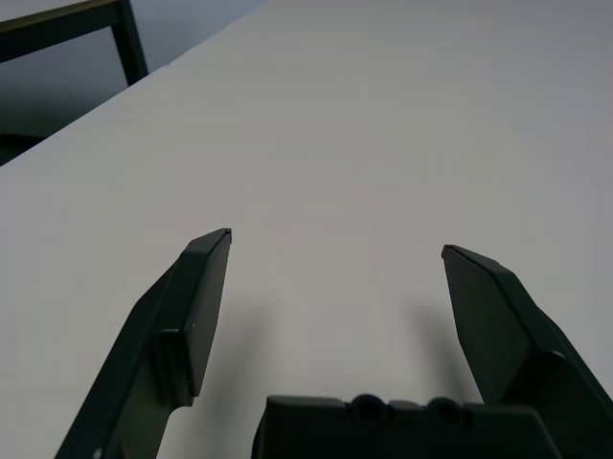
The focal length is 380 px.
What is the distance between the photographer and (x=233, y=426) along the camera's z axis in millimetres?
131

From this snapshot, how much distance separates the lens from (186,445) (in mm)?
126

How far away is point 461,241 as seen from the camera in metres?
0.20

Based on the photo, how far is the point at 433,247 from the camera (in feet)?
0.64

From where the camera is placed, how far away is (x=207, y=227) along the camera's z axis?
207 millimetres

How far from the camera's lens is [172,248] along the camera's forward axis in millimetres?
194
